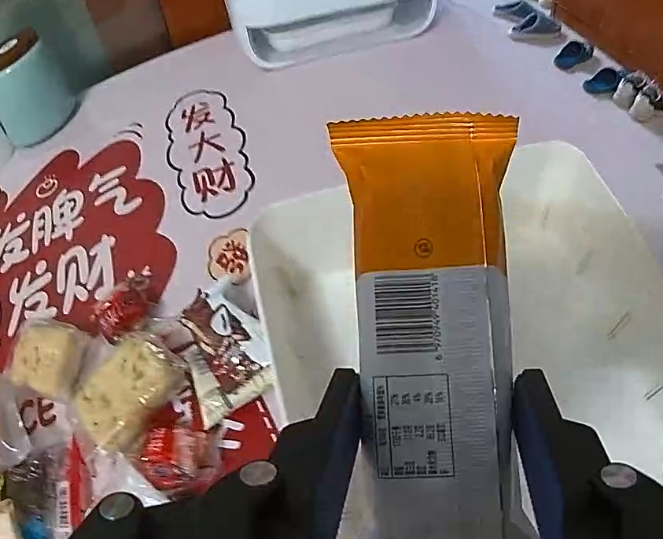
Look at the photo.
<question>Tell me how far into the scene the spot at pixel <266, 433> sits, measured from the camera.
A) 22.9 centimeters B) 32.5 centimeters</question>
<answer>B</answer>
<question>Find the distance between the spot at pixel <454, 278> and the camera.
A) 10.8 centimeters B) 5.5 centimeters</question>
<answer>A</answer>
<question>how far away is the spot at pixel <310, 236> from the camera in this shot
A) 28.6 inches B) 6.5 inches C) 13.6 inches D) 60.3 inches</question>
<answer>C</answer>
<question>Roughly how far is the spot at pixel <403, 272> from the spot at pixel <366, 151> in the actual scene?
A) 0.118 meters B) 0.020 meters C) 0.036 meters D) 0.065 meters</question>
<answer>C</answer>
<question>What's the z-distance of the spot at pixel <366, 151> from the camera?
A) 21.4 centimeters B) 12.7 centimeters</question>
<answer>B</answer>
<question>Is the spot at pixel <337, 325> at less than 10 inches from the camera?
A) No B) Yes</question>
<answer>A</answer>
